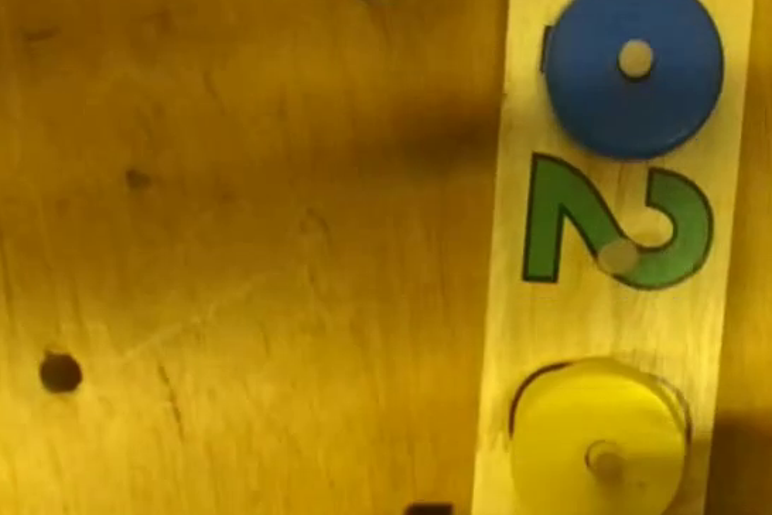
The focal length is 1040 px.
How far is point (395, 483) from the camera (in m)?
0.245
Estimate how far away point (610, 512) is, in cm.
21.4
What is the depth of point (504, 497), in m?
0.241
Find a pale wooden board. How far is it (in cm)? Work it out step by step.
Position in the image: (566, 319)
Edge pixels: (487, 313), (721, 331)
Size in pixels = sqrt((721 - 487)^2 + (331 - 313)^2) = 235 px
Real size ≈ 5.4 cm
Distance = focal length * real size / size in pixels = 1040 * 5.4 / 235 = 23.9 cm
